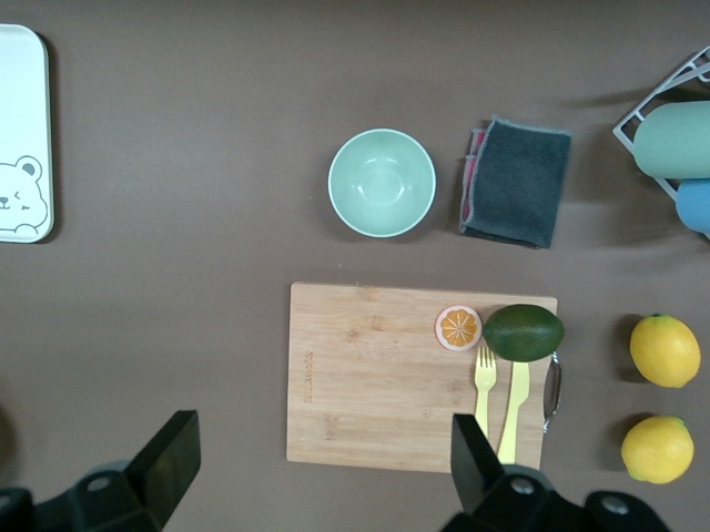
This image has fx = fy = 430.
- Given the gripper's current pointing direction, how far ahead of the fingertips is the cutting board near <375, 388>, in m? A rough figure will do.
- 0.37 m
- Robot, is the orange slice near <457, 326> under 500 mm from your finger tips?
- yep
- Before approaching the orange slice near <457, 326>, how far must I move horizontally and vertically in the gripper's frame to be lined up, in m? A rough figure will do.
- 0.14 m to the right; 0.05 m down
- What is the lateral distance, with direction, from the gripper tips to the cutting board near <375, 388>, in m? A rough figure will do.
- 0.04 m to the right
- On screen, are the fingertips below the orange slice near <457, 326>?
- yep
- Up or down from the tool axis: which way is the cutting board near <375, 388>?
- down
